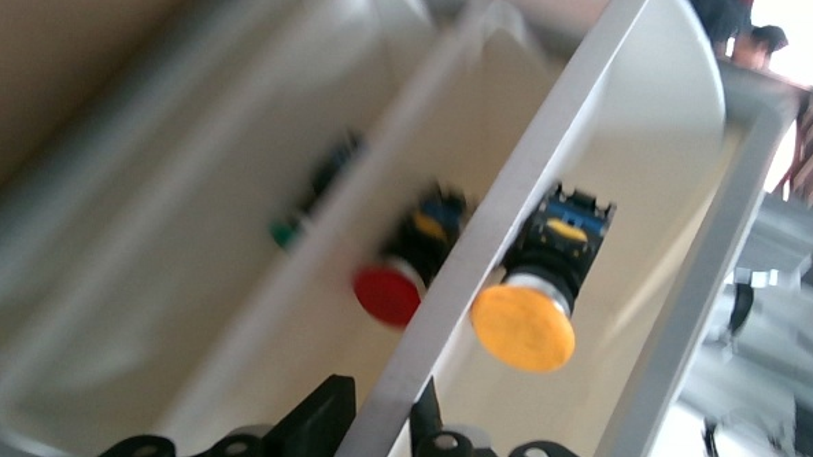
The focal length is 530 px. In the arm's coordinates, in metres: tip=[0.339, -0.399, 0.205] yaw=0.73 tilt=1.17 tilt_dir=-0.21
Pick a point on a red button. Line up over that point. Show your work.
Red button: pixel (385, 294)
Where the gripper would land: (4, 129)
Offset right in the picture ≈ 0.052 m
Offset up in the picture ≈ -0.053 m
Picture right, in the arm's axes = (cos(yaw), sin(yaw)) = (cos(0.73), sin(0.73)) = (0.745, 0.667)
Picture up, in the arm's axes = (-sin(yaw), cos(yaw)) = (-0.667, 0.745)
Move = offset right × picture right + offset up × picture up = 0.052 × (0.745, 0.667) + (-0.053) × (-0.667, 0.745) = (0.074, -0.005) m
Goal = tip + move = (0.339, -0.399) + (0.074, -0.005) = (0.413, -0.404) m
Distance to move = √(0.074² + (-0.005)²) = 0.074 m
Lined up before the move (within 0.02 m)? 0.074 ≥ 0.02, so no
